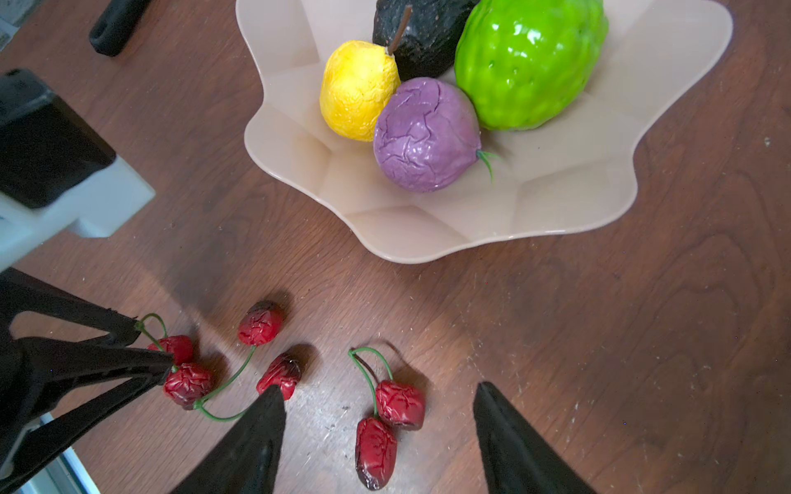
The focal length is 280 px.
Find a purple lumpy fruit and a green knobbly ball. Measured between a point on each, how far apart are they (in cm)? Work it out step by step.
Purple lumpy fruit: pixel (427, 136), depth ~ 13.9 cm
Green knobbly ball: pixel (528, 50), depth ~ 13.1 cm
Offset in the image plane ~ 5.9 cm
Depth offset = 13.9 - 13.1 = 0.8 cm
Straight-line distance = sqrt(offset in the image plane**2 + depth offset**2) = sqrt(5.9**2 + 0.8**2) = 6.0 cm
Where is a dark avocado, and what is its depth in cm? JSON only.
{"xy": [427, 48], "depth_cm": 17.0}
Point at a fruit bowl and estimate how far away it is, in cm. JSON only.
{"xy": [564, 186], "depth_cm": 14.7}
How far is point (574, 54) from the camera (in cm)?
13.2
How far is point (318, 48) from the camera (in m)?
0.203
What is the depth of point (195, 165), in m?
0.243
